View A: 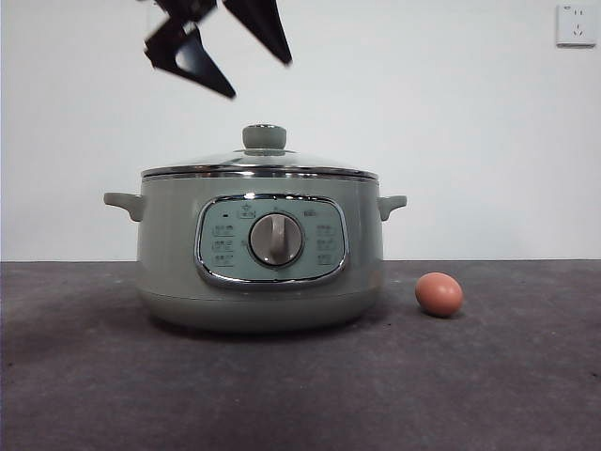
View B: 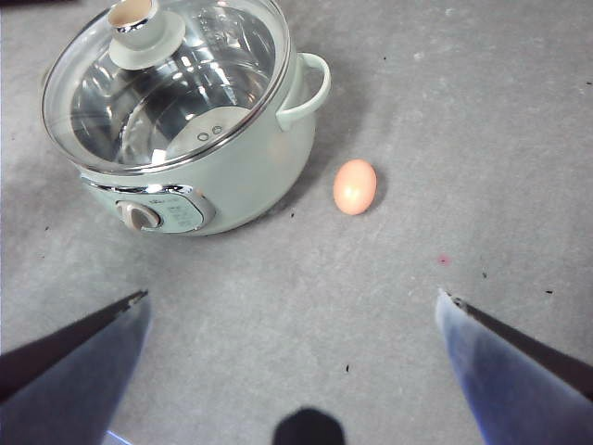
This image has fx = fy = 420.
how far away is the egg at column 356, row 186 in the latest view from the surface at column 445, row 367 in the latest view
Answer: 17.8 centimeters
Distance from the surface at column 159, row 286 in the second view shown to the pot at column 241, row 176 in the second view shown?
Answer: 15.9 centimeters
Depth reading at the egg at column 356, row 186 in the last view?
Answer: 40.4 centimeters
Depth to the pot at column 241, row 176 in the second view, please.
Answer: 36.4 centimeters
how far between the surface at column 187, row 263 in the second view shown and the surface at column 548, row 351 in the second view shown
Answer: 38.7 centimeters
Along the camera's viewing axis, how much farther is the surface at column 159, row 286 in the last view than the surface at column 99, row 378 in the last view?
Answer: 33.6 centimeters
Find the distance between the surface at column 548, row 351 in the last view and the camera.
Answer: 9.6 centimeters
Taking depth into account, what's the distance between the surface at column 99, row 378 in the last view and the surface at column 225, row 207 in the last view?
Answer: 29.0 centimeters
